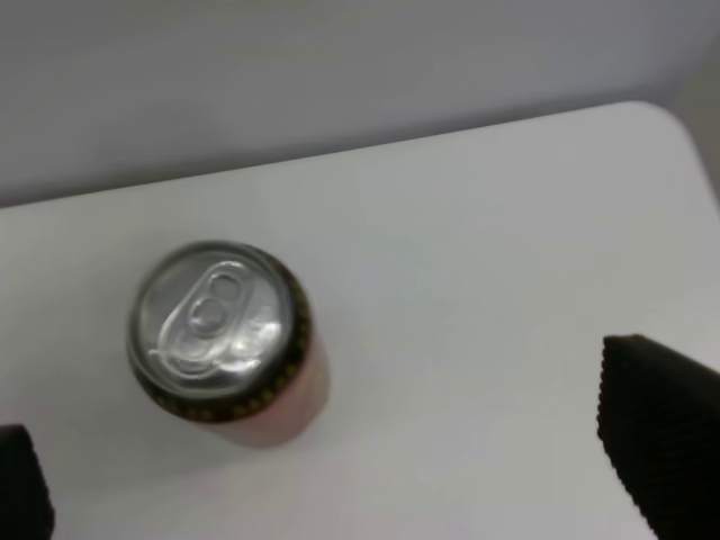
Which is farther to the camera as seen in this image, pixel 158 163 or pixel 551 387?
pixel 158 163

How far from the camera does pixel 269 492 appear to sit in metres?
0.297

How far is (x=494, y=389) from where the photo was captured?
310mm

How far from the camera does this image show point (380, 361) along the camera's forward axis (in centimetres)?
31.8

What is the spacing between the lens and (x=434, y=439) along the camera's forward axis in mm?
302

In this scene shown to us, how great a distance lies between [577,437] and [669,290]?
86 millimetres

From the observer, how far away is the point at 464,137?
1.203 ft

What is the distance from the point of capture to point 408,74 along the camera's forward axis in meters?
0.334

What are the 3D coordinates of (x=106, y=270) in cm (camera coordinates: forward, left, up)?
(34.5, 12.7, 0.2)

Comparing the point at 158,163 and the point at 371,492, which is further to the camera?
the point at 158,163

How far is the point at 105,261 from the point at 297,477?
0.486 ft

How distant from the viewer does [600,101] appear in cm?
38.3

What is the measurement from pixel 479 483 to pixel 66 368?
19.9cm

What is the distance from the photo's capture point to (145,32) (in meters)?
0.278

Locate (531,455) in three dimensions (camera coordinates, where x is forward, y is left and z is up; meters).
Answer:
(0.298, -0.076, -0.079)

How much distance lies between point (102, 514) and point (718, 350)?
0.934ft

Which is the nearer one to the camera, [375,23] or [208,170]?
[375,23]

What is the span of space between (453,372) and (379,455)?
5.1 cm

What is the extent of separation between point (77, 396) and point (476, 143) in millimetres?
237

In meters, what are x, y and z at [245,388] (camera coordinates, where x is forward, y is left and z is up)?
(0.217, 0.036, -0.036)

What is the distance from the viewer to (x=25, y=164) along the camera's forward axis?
351mm
